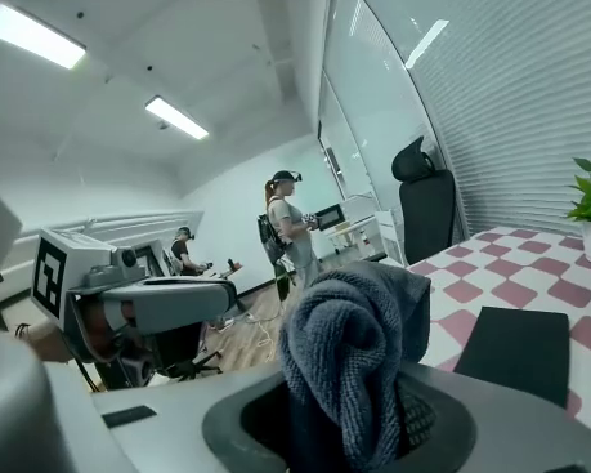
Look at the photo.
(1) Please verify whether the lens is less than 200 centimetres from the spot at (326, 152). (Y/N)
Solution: N.
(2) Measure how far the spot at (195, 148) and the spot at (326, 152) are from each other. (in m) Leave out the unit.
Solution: 2.738
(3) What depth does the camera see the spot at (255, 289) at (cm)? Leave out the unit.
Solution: 414.9
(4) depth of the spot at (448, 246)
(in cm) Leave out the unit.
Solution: 63.4
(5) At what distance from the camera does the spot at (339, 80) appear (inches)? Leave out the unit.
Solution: 58.8
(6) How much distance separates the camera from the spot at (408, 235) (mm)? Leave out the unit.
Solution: 1005
